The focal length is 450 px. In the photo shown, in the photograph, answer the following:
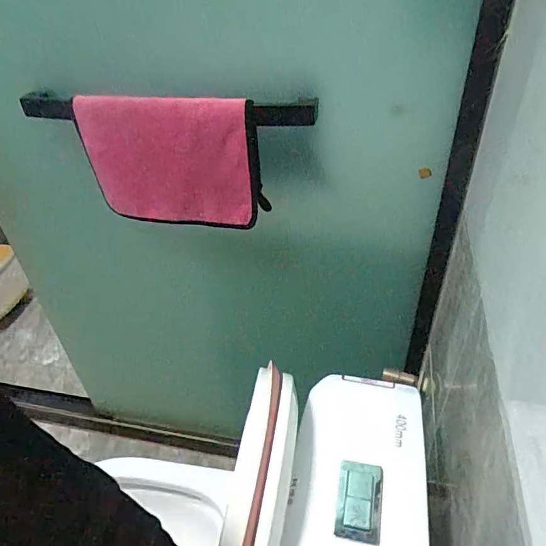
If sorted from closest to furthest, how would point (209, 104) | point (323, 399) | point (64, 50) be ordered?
point (323, 399)
point (209, 104)
point (64, 50)

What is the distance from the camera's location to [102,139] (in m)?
0.679

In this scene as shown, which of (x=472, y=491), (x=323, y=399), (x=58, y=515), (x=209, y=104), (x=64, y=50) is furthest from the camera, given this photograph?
(x=64, y=50)

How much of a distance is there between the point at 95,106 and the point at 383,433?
596 mm

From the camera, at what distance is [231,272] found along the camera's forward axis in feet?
2.689

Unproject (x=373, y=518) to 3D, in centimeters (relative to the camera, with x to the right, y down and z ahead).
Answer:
(10.4, 25.2, 46.3)

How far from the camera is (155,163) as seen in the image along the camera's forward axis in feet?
2.343

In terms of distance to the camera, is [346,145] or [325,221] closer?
[346,145]

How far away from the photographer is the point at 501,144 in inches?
23.56

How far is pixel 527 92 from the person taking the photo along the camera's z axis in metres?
0.549

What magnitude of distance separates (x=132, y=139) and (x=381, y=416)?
0.530m

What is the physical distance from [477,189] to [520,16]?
220 millimetres

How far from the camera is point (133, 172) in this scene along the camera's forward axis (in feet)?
2.367

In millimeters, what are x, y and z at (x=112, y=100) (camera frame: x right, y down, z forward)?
(-236, -253, 662)

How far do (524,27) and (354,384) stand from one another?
1.558 ft

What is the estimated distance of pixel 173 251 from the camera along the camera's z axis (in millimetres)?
803

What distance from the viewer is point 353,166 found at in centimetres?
69.1

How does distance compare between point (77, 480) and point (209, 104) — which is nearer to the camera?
point (77, 480)

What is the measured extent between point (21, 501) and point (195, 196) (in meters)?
0.556

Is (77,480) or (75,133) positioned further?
(75,133)

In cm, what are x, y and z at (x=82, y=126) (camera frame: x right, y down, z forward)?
(-28.1, -21.7, 66.6)

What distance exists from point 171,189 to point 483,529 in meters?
0.615

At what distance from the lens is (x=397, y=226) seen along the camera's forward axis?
0.782 meters
